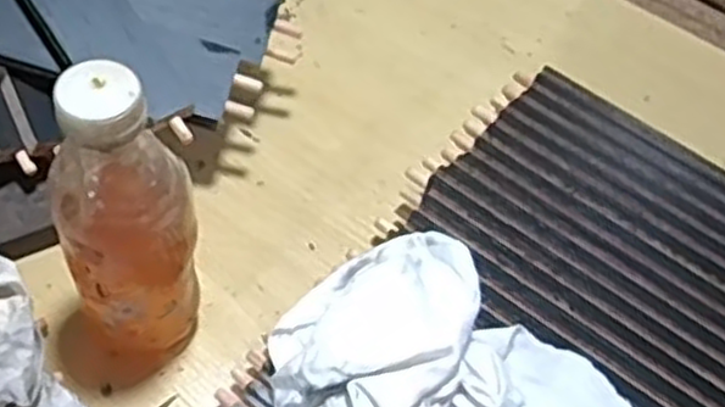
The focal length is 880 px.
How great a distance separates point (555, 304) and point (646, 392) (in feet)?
0.234

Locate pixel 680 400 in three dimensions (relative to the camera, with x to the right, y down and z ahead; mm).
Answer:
(180, 112, 505)

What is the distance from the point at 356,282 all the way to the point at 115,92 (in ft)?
0.598

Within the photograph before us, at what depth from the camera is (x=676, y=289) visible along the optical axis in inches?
21.57

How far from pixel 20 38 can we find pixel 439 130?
29.9 centimetres

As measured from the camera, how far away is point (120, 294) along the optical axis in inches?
18.26

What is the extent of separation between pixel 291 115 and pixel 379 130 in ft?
0.218

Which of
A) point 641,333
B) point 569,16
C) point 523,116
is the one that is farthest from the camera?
point 569,16

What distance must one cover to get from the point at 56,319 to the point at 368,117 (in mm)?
272

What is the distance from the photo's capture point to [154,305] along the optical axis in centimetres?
47.9

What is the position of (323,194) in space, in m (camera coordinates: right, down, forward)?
(-0.028, -0.006, 0.620)

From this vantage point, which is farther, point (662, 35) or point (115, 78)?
point (662, 35)

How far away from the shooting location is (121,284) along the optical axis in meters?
0.460

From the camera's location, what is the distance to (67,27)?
1.759 ft

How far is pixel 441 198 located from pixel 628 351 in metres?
0.145

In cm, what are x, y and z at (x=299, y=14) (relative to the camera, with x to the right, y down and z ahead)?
(-5.2, -15.3, 71.8)

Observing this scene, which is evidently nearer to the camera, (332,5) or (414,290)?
(414,290)

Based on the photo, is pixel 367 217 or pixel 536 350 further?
pixel 367 217

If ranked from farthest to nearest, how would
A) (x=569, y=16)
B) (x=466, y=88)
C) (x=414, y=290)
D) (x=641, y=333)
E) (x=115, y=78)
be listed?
(x=569, y=16), (x=466, y=88), (x=641, y=333), (x=414, y=290), (x=115, y=78)

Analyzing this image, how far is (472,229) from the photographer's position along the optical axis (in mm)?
554

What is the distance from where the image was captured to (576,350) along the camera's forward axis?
516 millimetres

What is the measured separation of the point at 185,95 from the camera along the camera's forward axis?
0.559 meters

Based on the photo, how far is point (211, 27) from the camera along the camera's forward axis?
581 millimetres
